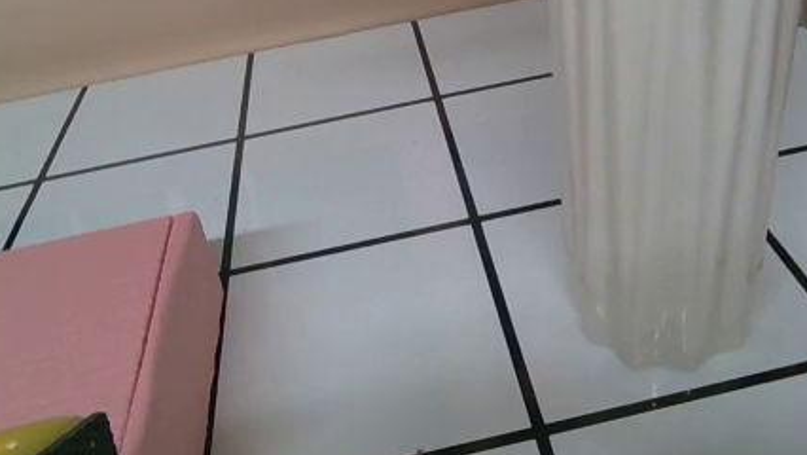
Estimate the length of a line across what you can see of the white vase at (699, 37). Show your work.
Actual span ≈ 5.6 cm
Opposite edges: (553, 27), (795, 45)
Apparent span = √((795 − 553)² + (45 − 27)²) = 243 px
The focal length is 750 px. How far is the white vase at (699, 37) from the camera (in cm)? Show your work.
Depth = focal length × actual span ÷ apparent span = 750 × 5.6 ÷ 243 = 17.3 cm
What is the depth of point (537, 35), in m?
0.42
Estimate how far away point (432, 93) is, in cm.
38.1
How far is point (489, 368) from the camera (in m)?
0.24
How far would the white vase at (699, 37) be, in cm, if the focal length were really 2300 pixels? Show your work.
Depth = focal length × actual span ÷ apparent span = 2300 × 5.6 ÷ 243 = 53.0 cm
